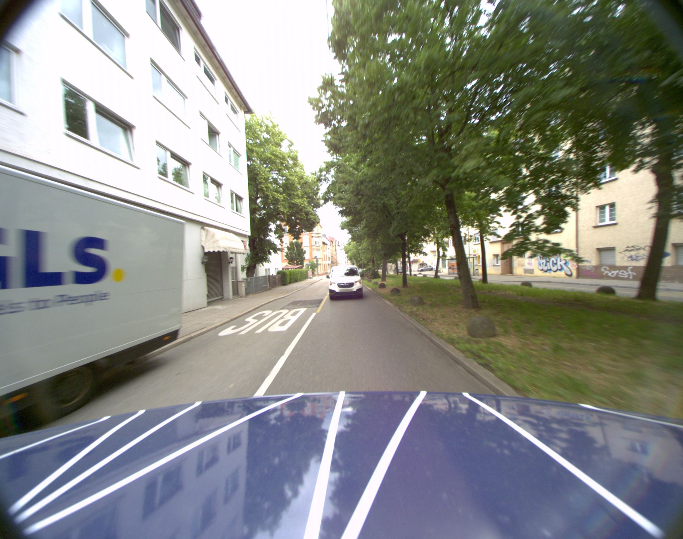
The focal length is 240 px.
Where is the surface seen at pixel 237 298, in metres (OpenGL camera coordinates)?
(-6.55, -1.65, -14.83)

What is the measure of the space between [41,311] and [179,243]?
2.32m

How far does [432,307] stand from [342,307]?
3.92m

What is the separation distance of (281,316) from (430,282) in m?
12.5

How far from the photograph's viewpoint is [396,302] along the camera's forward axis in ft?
33.8

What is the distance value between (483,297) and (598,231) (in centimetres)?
1586

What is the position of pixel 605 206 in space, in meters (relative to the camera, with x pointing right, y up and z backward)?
(18.60, 4.68, -16.99)

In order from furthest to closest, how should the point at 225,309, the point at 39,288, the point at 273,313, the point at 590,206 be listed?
the point at 590,206
the point at 225,309
the point at 273,313
the point at 39,288

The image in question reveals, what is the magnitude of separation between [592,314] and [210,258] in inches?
611

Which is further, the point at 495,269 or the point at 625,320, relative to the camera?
the point at 495,269

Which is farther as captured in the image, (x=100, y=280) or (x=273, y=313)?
(x=273, y=313)

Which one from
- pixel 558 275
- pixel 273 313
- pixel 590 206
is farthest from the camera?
pixel 558 275

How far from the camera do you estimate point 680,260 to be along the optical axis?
13.4m

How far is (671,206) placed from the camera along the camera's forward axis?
457 cm

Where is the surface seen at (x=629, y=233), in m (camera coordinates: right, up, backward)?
(18.47, 2.49, -15.48)

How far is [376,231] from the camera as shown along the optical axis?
1413 centimetres

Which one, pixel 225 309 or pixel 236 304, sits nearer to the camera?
pixel 225 309

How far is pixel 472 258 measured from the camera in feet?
113

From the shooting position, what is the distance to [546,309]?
21.7ft

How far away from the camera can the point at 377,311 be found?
9.07 meters

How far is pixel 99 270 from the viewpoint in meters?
3.13

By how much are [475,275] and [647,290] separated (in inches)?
998

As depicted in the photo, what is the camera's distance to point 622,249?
15890mm
